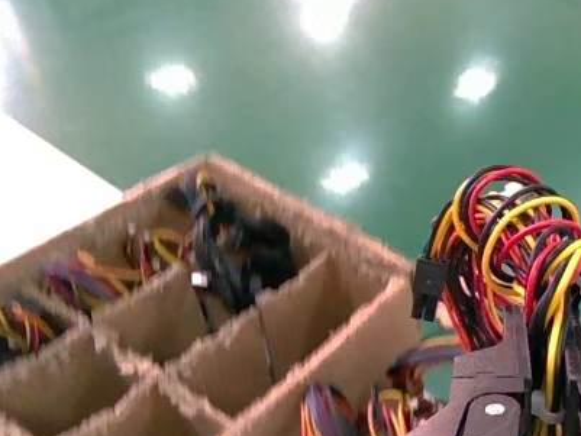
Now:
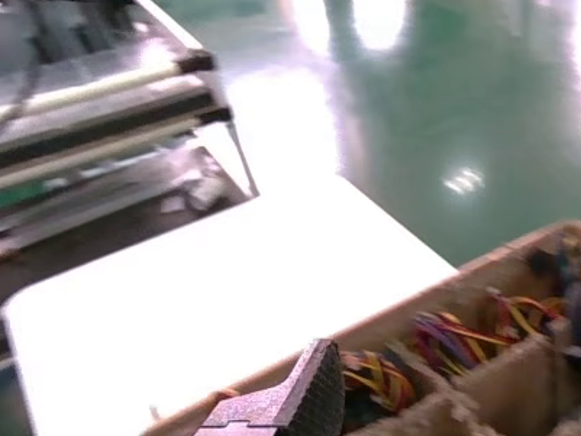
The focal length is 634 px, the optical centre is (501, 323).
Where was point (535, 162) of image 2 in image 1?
[248, 63]
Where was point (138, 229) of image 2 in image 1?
out of view
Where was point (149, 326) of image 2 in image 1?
out of view
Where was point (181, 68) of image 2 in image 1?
out of view
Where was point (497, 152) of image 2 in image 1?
[203, 51]
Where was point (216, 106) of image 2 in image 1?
out of view
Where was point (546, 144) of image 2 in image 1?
[259, 41]
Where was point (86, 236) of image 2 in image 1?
out of view
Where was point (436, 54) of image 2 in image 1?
out of view
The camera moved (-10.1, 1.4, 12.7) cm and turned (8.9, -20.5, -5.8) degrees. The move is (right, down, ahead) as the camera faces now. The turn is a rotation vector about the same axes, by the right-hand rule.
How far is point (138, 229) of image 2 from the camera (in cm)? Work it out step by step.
Match in image 1: out of view, so can't triangulate
Depth by eye ~ 160.1 cm
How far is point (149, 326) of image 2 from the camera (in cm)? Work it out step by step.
Match in image 1: out of view, so can't triangulate
Depth by eye ~ 89.8 cm
